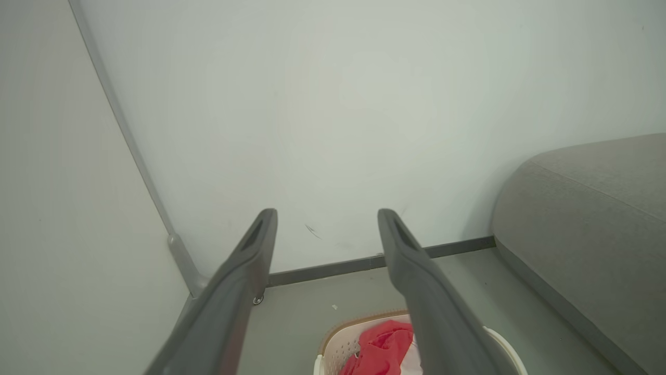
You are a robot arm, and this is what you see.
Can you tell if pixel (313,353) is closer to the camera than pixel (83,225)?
no
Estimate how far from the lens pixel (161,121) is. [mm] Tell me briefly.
It's 518 millimeters away.
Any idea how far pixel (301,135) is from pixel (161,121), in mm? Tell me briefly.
The distance is about 289 millimeters.
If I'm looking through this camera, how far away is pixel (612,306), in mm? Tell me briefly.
Looks like 396 millimeters.
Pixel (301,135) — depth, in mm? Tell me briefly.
About 570 millimeters from the camera.
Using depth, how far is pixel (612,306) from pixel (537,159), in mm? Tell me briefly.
approx 309 millimeters
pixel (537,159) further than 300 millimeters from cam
yes
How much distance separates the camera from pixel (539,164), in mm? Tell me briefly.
It's about 549 millimeters away.
